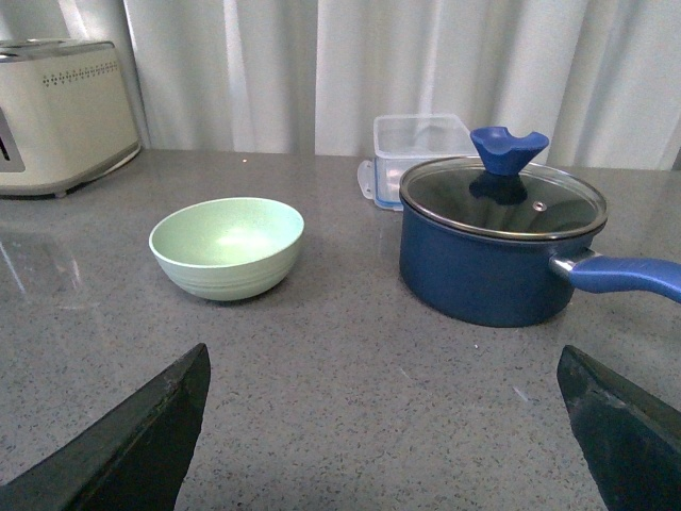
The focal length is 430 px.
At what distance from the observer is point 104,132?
655 millimetres

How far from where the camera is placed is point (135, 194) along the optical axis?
0.605m

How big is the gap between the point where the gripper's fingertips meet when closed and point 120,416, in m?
0.054

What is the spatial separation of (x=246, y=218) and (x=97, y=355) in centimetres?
18.5

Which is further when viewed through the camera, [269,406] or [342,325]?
[342,325]

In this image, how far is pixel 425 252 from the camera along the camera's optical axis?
35.0 cm

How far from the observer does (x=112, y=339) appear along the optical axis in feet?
1.107

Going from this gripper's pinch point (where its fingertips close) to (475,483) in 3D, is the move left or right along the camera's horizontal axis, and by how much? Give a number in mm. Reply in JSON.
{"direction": "right", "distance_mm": 66}

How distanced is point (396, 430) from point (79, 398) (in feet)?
0.702

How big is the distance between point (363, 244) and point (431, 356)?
18.3 cm

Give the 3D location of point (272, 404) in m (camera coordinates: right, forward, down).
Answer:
(-0.045, 0.281, 0.095)

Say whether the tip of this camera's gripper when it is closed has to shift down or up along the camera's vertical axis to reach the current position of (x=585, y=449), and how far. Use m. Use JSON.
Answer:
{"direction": "down", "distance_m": 0.018}

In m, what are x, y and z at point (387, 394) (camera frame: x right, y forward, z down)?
(0.032, 0.287, 0.091)

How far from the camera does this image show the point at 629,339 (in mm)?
336

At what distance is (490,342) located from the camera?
0.333 m

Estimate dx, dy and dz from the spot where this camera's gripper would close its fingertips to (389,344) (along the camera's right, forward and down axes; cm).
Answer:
(3.0, 23.0, 4.3)

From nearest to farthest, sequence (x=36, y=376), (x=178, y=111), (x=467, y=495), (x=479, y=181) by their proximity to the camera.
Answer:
(x=467, y=495) → (x=36, y=376) → (x=479, y=181) → (x=178, y=111)

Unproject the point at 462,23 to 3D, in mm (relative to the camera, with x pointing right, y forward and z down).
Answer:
(178, 616, -347)

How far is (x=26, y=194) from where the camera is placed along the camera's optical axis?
1.901ft

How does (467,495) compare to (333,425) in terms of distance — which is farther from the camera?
(333,425)

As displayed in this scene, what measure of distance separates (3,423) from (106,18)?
64.6 cm

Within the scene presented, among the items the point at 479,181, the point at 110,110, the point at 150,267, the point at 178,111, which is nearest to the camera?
the point at 479,181

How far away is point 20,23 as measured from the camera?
2.289ft

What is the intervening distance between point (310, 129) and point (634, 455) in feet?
2.427

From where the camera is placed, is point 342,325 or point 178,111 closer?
point 342,325

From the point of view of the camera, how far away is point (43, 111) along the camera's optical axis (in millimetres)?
537

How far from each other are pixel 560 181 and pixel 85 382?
1.354 feet
